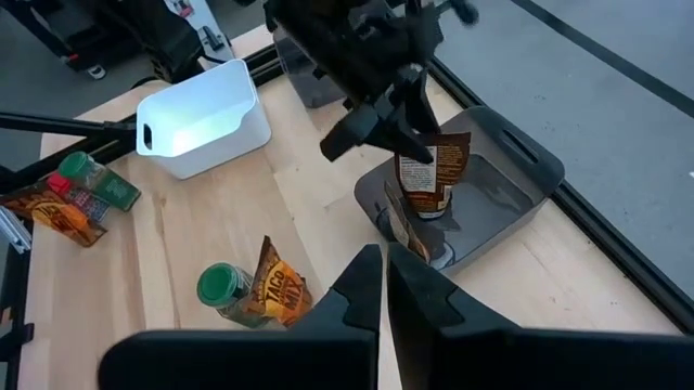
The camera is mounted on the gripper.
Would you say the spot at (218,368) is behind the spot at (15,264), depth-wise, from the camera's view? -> No
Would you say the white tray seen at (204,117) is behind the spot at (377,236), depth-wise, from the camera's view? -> Yes
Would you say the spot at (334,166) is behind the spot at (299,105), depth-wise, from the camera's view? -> No
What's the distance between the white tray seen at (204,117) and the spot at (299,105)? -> Roughly 17.9 centimetres
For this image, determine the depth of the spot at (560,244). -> Roughly 39.8 centimetres
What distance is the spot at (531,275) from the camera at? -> Roughly 38.9 centimetres
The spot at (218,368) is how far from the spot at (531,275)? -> Roughly 42.0 centimetres
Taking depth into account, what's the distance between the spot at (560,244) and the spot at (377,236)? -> Roughly 21.1 centimetres
